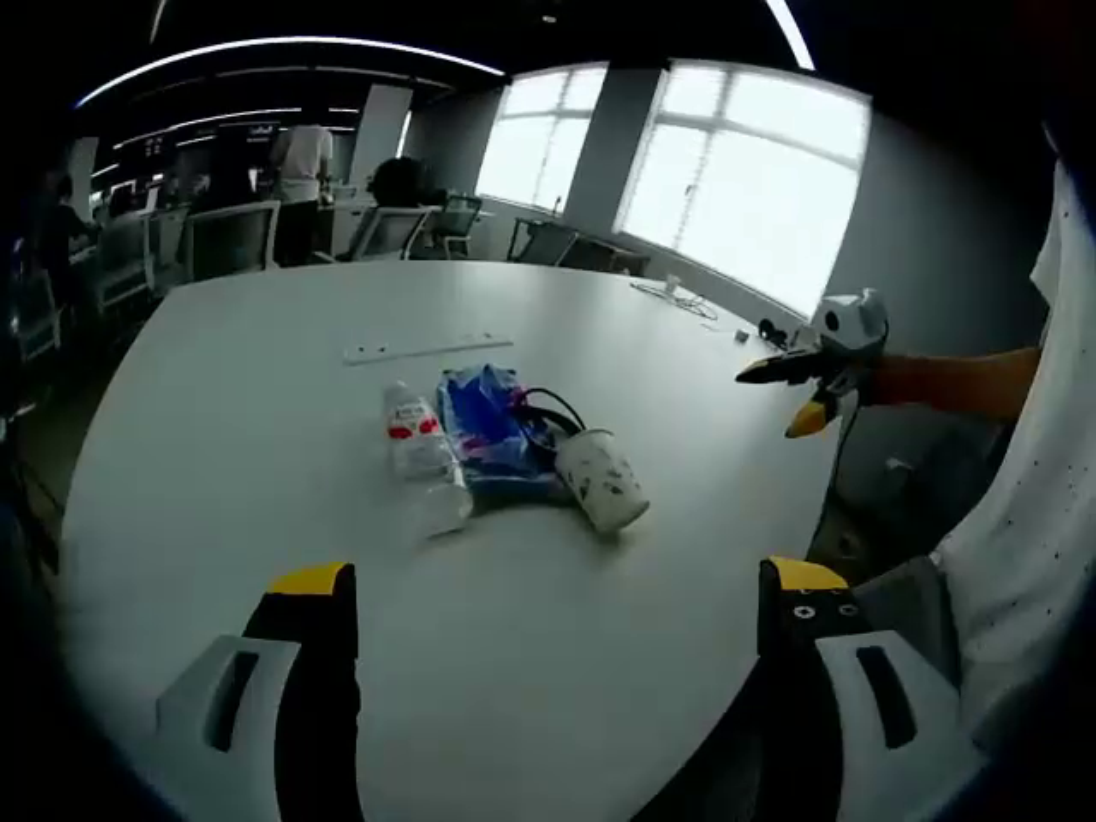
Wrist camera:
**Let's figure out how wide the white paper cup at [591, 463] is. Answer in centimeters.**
5.4

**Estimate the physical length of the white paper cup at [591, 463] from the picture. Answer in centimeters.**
9.4

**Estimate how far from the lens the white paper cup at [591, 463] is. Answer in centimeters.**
32.1

